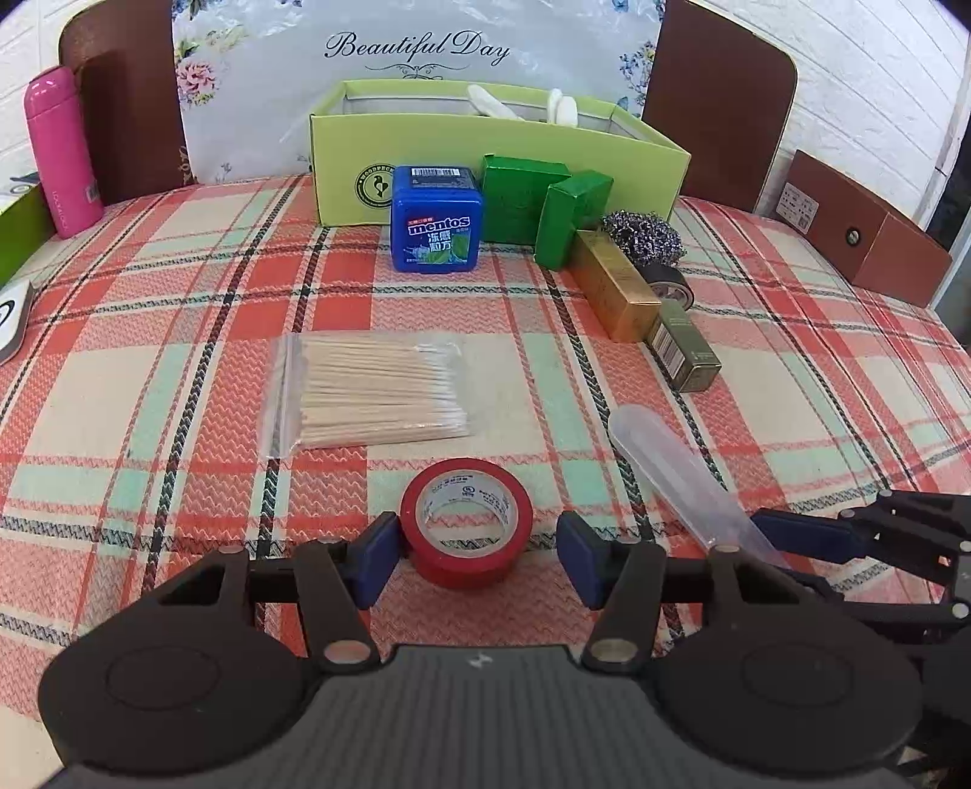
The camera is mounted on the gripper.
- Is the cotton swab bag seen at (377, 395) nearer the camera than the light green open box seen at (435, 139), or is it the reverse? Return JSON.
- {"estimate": "cotton swab bag"}
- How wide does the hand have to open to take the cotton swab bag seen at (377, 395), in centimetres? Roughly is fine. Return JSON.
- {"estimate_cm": 10}
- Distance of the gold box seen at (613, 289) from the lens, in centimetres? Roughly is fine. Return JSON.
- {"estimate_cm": 25}
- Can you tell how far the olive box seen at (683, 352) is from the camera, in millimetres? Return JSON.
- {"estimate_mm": 227}
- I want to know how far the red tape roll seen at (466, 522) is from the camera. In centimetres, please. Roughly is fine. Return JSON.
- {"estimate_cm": 17}
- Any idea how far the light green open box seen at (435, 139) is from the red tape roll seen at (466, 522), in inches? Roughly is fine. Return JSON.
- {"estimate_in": 10}
